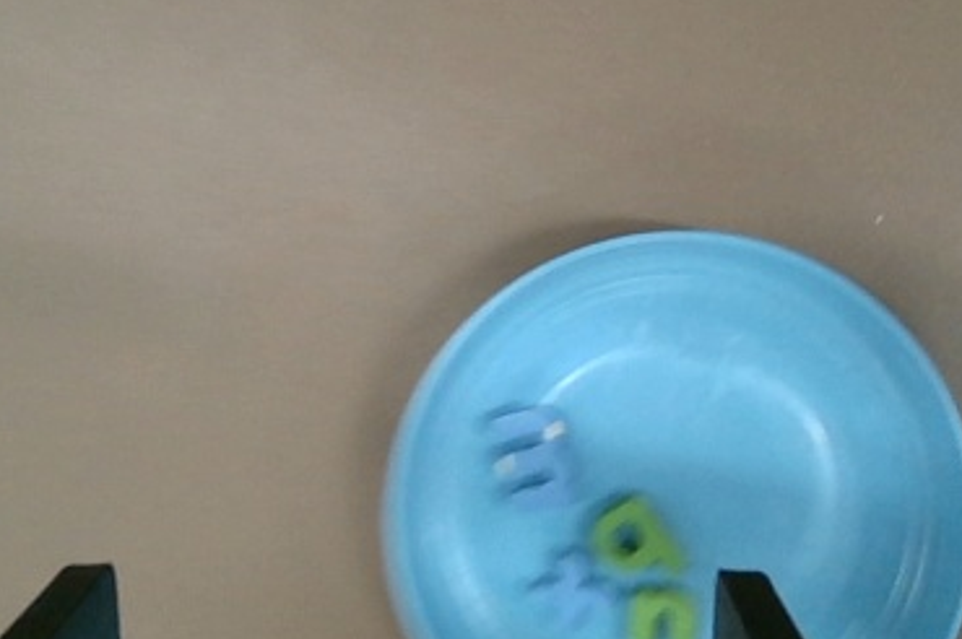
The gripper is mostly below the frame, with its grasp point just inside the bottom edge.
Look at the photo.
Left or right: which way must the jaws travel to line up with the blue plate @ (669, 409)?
right

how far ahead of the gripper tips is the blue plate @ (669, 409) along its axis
19.9 cm

